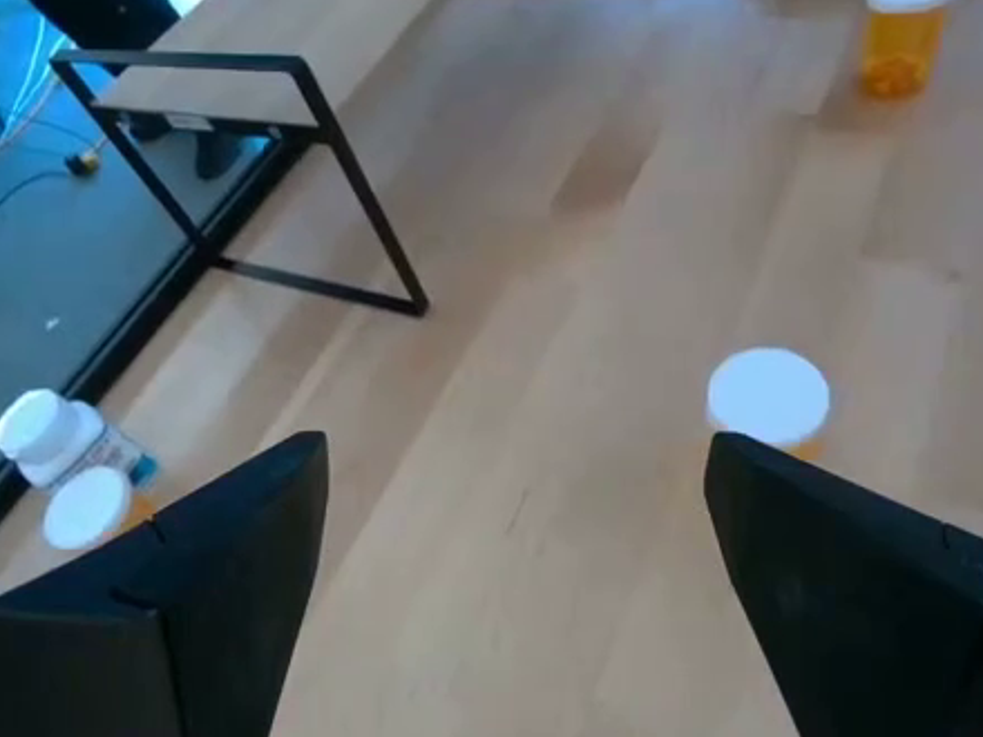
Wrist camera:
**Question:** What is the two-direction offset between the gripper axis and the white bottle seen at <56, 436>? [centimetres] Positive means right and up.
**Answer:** -22.4, -12.2

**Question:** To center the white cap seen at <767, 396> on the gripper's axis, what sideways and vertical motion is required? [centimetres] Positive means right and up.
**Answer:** 11.6, -6.0

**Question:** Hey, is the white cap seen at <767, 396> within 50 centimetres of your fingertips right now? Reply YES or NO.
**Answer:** YES

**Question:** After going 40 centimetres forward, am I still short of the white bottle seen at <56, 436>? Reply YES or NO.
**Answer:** NO

